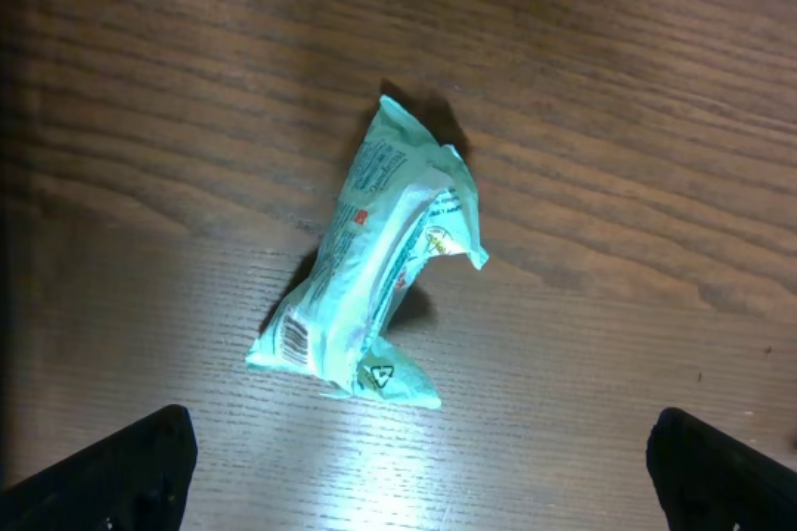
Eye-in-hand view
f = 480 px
What translation of the gripper, in its own frame, lands the fingertips on the green packet at (406,221) in mm? Format: JSON Positive means right and down and forward. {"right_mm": -4, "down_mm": -12, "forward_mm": 87}
Distance from the end of the fingers to the barcode at (294,353), please. Answer in mm. Format: JSON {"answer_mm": 103}
